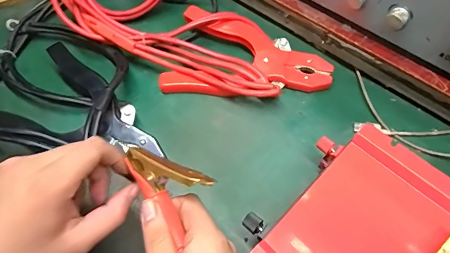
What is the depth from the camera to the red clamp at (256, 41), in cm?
46.8
